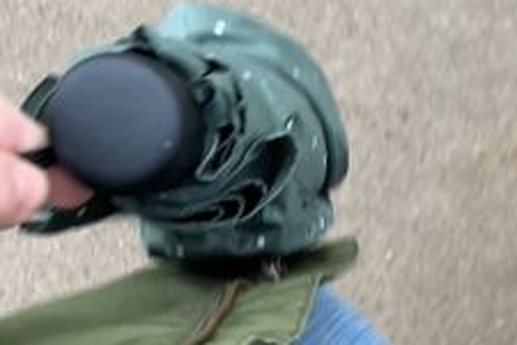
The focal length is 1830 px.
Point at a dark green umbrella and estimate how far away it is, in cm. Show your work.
Position in the image: (198, 136)
Opposite edges: (24, 104), (345, 166)
Size in pixels = √((345 − 24)² + (166 − 104)²) = 327 px
Real size ≈ 9.3 cm
Depth = focal length × real size / size in pixels = 1830 × 9.3 / 327 = 52.0 cm
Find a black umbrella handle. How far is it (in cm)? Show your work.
Position in the image: (122, 125)
Opposite edges: (40, 116), (203, 136)
Size in pixels = √((203 − 40)² + (136 − 116)²) = 164 px
Real size ≈ 4.4 cm
Depth = focal length × real size / size in pixels = 1830 × 4.4 / 164 = 49.1 cm
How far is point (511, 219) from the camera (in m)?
0.707
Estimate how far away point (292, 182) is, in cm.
53.3
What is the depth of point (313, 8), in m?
0.716
